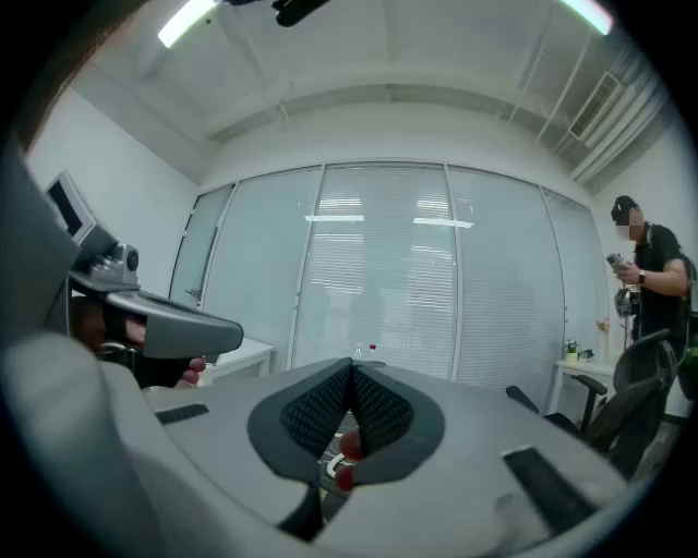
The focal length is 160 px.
From the viewpoint of this photo, the point at [429, 160] is 1.13 metres away.
The estimated distance from the point at [264, 342] to the point at [239, 253] is 0.83 metres.
In this image, the depth of the point at [266, 284] is roughly 1.21 metres.
Comparing the point at [264, 342] with the point at [239, 253], the nearer to the camera is the point at [264, 342].
The z-distance from the camera to the point at [331, 243] is 1.17 metres.
The point at [354, 167] sits 1.27 metres from the camera.
The point at [301, 166] sits 1.36 metres from the camera.
The Euclidean distance from the point at [354, 167] to the point at [301, 166] measures 0.52 metres.
